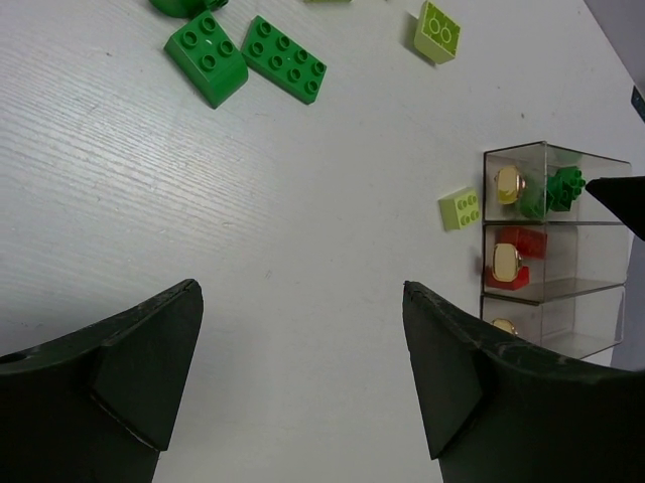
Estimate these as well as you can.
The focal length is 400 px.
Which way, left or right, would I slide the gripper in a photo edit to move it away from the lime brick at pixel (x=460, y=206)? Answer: Left.
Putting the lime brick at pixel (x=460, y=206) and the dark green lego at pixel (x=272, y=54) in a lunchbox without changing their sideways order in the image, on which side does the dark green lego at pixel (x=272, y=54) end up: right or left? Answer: Left.
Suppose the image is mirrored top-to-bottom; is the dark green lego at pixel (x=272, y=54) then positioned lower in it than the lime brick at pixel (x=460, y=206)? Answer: Yes.
